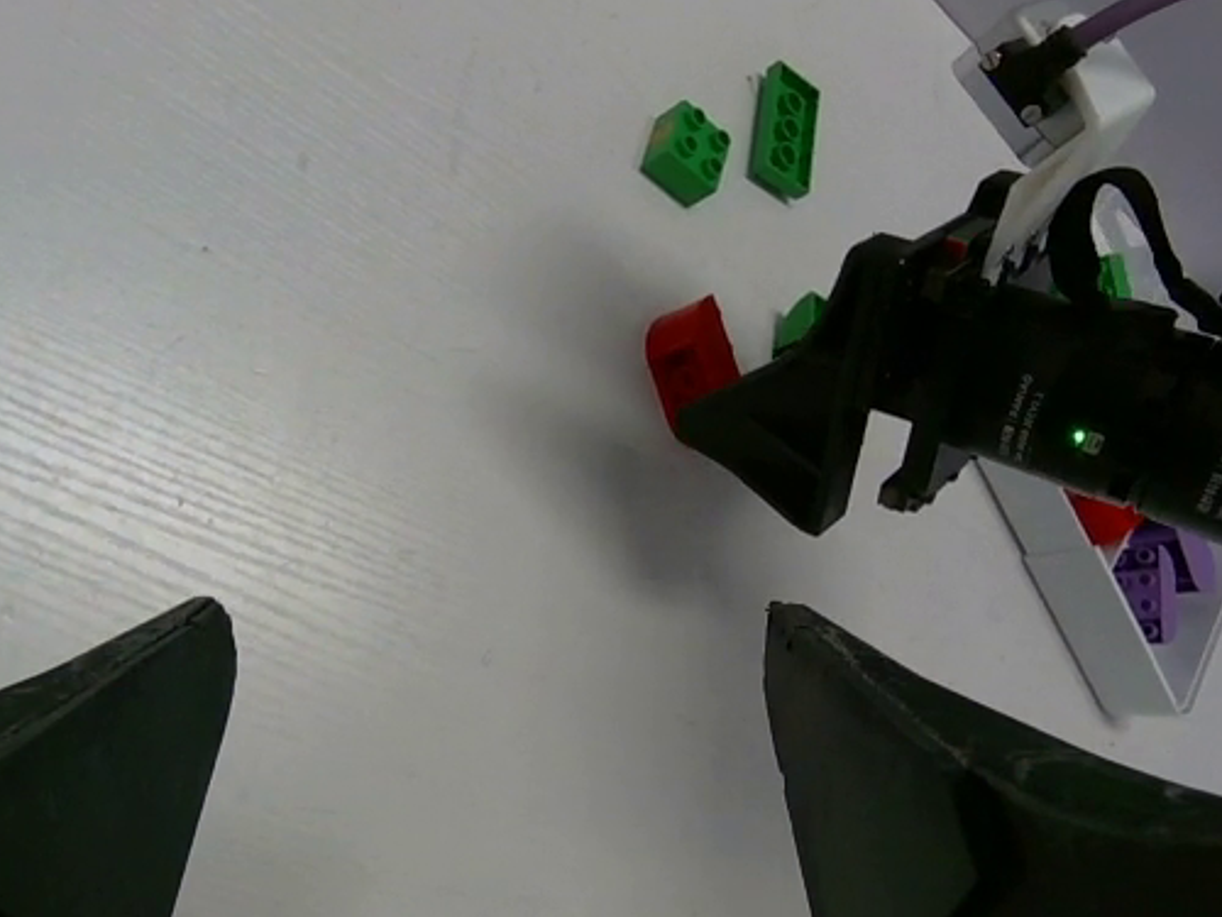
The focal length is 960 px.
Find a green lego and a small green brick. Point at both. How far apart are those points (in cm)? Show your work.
Green lego: at (788, 101), depth ≈ 49.0 cm
Small green brick: at (685, 152), depth ≈ 42.1 cm
Difference in the image plane ≈ 8.3 cm
Depth difference = 49.0 − 42.1 = 6.9 cm
Straight-line distance = √(difference in the image plane² + depth difference²) = √(8.3² + 6.9²) = 10.8 cm
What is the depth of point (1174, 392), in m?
0.267
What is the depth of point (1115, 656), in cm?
56.7
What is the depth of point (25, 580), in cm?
27.5
